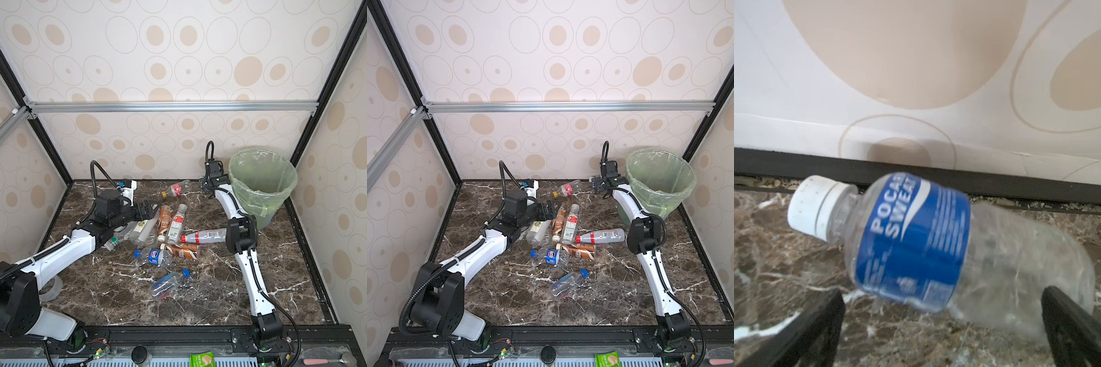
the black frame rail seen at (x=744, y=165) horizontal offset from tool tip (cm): left 15.0
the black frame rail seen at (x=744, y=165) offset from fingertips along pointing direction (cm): 8.6
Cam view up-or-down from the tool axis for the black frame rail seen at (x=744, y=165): up
